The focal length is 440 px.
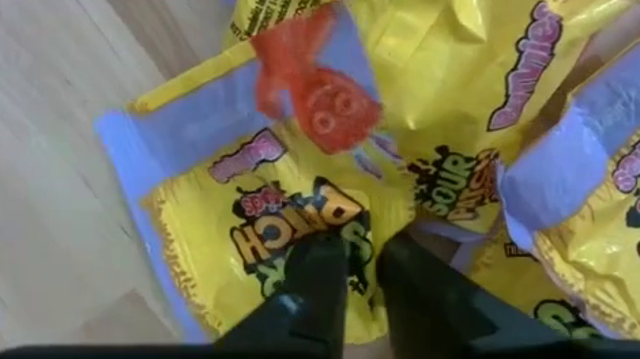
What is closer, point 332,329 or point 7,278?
point 332,329

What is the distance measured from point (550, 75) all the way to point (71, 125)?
0.116 metres

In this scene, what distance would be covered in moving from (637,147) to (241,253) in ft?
0.292

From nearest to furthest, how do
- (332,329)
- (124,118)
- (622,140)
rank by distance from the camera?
(332,329) → (622,140) → (124,118)

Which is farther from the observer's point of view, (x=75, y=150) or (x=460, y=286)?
(x=75, y=150)

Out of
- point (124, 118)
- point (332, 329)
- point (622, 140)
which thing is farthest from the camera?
point (124, 118)

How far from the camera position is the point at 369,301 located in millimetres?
103

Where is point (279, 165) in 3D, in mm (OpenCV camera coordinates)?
(-9, -3, 98)

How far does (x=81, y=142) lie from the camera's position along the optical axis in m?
0.119

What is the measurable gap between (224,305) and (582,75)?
0.098m

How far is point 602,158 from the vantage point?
9.0 centimetres

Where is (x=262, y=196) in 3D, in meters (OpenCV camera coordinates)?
(-0.013, 0.004, 0.100)

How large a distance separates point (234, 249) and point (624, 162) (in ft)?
0.285

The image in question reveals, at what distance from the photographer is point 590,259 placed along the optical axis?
0.309 ft

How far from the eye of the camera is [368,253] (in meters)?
0.099

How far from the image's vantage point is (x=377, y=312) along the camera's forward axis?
10.3 cm

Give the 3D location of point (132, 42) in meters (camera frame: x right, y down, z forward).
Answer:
(-0.047, -0.035, 0.113)

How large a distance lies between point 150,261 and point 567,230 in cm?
10.4

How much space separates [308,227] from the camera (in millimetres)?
99

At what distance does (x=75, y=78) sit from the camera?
11.6 cm

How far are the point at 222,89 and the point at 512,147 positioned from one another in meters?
0.064

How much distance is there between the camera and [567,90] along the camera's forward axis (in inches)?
3.88
